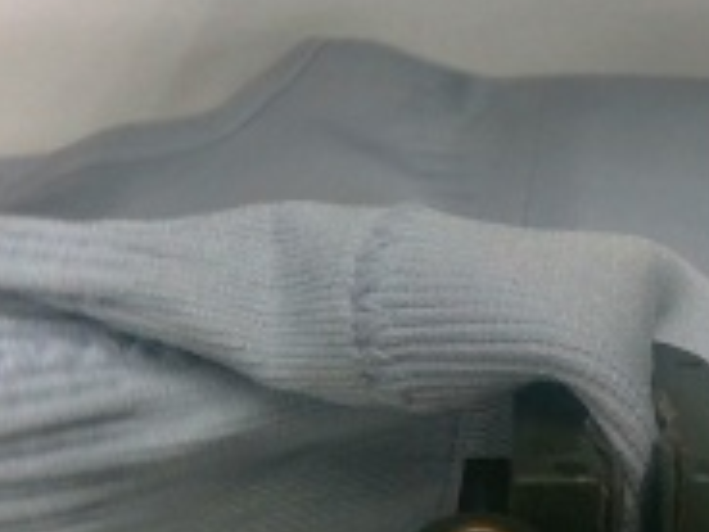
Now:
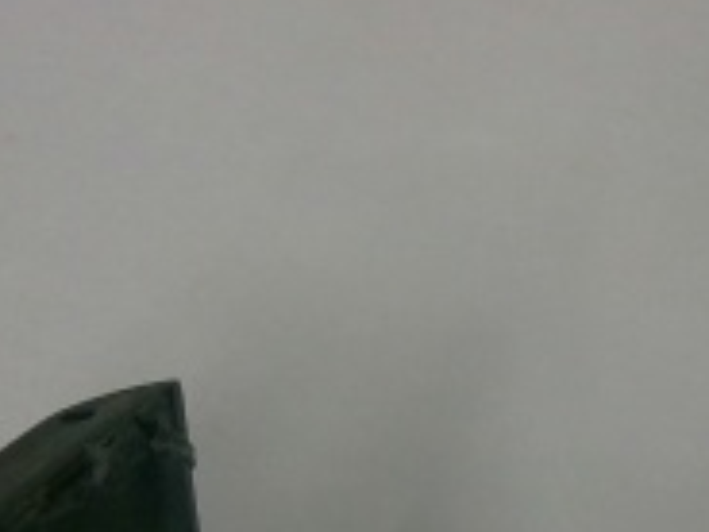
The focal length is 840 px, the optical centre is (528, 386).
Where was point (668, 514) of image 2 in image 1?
out of view
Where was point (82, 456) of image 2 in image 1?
on the gripper
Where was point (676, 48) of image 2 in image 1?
out of view
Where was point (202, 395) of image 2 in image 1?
out of view
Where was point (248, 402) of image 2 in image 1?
out of view
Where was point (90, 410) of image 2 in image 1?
on the gripper
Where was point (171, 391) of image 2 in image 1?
on the gripper
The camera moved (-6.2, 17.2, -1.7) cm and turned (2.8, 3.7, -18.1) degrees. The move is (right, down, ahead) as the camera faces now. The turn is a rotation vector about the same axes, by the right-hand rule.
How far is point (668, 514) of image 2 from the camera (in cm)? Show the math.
Match in image 1: out of view, so can't triangulate
Estimated depth ≈ 13.9 cm
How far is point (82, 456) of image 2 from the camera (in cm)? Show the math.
Match in image 1: it moves with the camera, so can't triangulate
Estimated depth ≈ 7.6 cm
